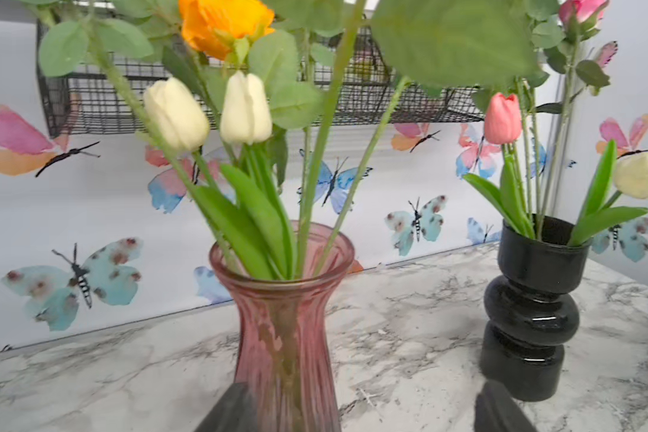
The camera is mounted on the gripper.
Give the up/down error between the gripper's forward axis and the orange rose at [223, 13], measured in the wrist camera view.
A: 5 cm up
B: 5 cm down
A
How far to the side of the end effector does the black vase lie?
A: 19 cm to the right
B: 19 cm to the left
A
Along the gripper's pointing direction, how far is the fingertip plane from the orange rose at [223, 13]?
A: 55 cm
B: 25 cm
B
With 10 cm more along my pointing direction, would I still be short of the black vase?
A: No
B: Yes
B
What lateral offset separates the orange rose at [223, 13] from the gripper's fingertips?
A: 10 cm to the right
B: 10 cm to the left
B
